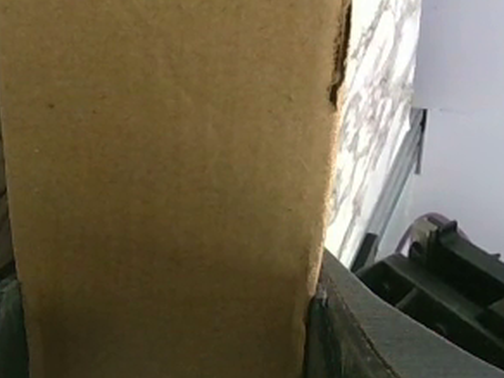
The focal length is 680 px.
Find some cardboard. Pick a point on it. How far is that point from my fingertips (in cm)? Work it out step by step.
Where the fingertips would meet: pixel (172, 257), depth ~ 14.9 cm
Cardboard: pixel (170, 26), depth ~ 9.6 cm
Forward = object depth - fingertip depth = 9.6 - 14.9 = -5.3 cm
Right of the fingertips ~ 0.2 cm
Down from the fingertips ~ -3.9 cm
Straight-line distance = sqrt(forward**2 + right**2 + down**2) = sqrt((-5.3)**2 + 0.2**2 + (-3.9)**2) = 6.6 cm
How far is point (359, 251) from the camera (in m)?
0.608
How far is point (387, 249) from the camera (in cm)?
73.5
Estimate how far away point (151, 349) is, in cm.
11.7
